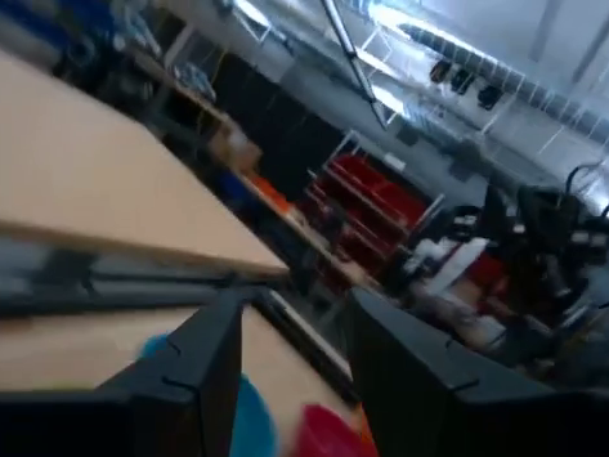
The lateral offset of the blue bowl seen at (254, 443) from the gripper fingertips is 1.8 centimeters left.
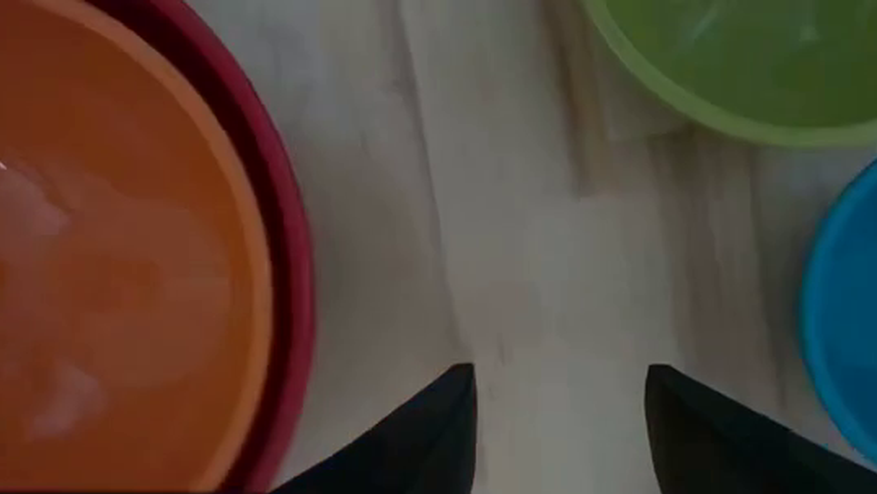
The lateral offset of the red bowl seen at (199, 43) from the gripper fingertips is 11.2 centimeters left.
